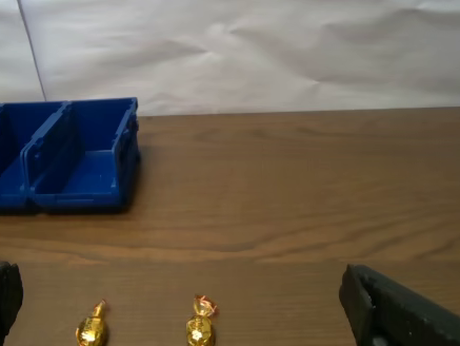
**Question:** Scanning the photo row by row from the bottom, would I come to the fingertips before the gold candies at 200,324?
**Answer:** no

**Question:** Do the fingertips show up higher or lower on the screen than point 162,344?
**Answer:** higher

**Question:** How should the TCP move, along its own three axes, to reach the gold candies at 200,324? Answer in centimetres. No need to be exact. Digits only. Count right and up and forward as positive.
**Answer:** (1, -16, 9)

